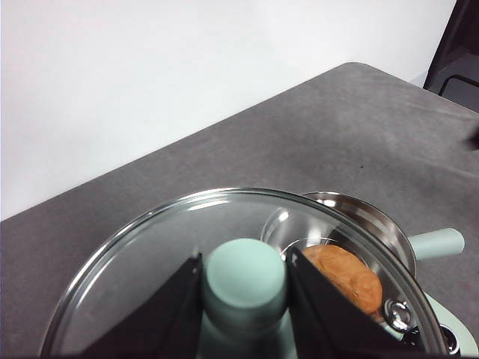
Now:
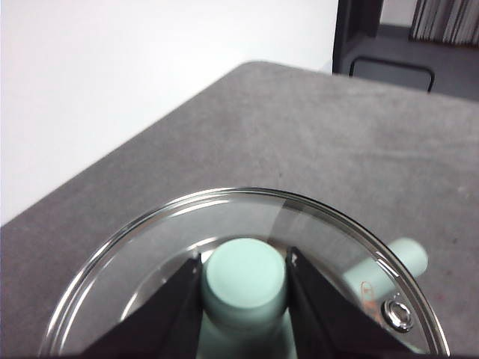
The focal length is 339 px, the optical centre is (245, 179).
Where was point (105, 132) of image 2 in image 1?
[231, 100]
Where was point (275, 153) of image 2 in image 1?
[360, 148]
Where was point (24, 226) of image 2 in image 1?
[167, 156]
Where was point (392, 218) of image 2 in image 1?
[446, 222]
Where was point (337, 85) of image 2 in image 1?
[428, 102]
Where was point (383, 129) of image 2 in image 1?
[460, 150]
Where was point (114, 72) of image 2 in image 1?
[251, 55]
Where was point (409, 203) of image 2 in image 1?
[464, 214]
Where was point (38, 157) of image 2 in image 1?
[186, 108]
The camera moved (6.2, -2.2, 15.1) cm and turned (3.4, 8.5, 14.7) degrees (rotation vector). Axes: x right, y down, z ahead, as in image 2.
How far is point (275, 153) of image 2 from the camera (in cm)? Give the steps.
In image 1: (360, 148)
Lens distortion: small
Without the rotation = (360, 148) rotated by (-3.4, -8.5, -14.7) degrees = (298, 148)
Shift in x = 298 - 275 = 23 px
Pixels from centre = 298 - 245 = 53 px
Depth = (focal length * move right - pixels from centre * move ahead) / shift = (339 * 6.2 - 53 * 15.1) / 23 = (2101.8 - 800.3) / 23 = 1301.5 / 23 = 56.6 cm
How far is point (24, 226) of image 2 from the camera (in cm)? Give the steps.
In image 1: (167, 156)
Lens distortion: small
Without the rotation = (167, 156) rotated by (-3.4, -8.5, -14.7) degrees = (111, 203)
Shift in x = 111 - 24 = 87 px
Pixels from centre = 111 - 245 = -134 px
Depth = (focal length * move right - pixels from centre * move ahead) / shift = (339 * 6.2 - (-134) * 15.1) / 87 = (2101.8 - (-2023.4)) / 87 = 4125.2 / 87 = 47.4 cm
